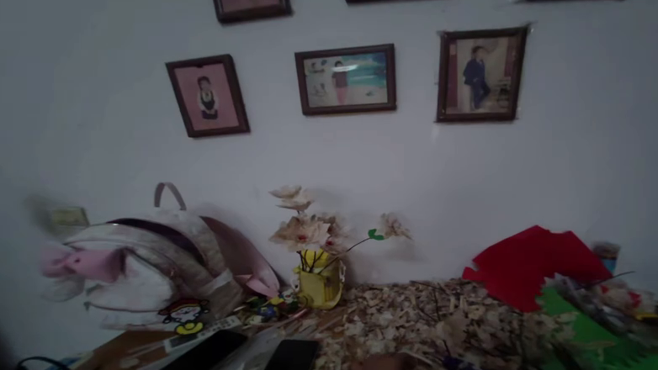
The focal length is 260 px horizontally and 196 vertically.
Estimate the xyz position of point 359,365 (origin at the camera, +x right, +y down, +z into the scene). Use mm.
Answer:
(43, 367, 350)

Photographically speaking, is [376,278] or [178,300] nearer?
[178,300]

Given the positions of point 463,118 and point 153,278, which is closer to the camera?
point 153,278

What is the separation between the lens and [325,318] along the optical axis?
526 mm

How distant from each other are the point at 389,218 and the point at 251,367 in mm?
400

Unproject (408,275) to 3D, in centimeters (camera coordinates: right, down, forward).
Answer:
(20.0, 30.9, 61.1)

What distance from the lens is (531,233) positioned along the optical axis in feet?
1.652

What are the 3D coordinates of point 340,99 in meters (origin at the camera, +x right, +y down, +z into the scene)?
(0.029, -0.231, 0.600)

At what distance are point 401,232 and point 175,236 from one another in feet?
1.573

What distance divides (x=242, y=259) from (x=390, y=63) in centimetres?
67.9

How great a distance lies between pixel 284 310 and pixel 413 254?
0.335 m

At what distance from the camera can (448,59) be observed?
528 millimetres

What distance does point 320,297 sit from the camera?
0.558m

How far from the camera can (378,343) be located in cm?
41.1

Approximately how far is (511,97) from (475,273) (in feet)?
1.622

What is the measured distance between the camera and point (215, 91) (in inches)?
26.88

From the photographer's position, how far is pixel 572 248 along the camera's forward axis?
48.7 cm

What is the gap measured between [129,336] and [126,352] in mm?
41

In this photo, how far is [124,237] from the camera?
0.499 metres

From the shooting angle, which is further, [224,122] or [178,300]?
[224,122]

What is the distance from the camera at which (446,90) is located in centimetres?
53.5
